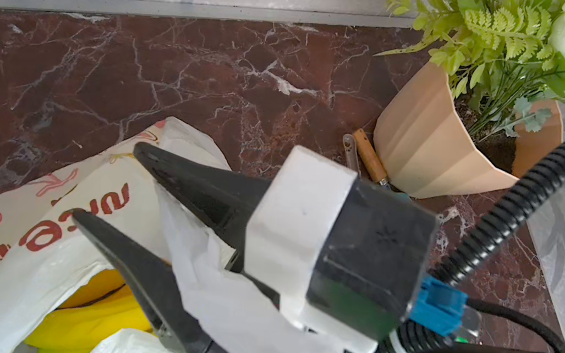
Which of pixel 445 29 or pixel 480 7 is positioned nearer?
pixel 480 7

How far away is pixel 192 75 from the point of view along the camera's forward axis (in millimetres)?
504

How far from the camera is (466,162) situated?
16.66 inches

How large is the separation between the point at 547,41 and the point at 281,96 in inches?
12.87

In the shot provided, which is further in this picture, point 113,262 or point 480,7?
point 480,7

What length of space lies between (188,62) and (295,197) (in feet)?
1.499

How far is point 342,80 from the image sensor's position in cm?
59.8

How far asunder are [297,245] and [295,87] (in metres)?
0.494

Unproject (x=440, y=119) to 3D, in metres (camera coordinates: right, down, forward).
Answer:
(0.184, -0.061, 0.423)

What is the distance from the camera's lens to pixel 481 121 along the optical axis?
447mm

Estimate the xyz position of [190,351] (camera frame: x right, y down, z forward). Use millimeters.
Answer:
(-35, 63, 141)

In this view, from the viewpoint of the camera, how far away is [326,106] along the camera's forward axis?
0.572 metres

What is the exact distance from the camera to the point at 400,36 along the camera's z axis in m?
0.676

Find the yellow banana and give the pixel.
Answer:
[91,316]

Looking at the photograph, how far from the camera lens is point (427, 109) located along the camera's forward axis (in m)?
0.444

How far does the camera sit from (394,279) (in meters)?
0.084

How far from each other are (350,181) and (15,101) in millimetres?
453

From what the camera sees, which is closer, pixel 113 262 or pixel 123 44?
pixel 113 262
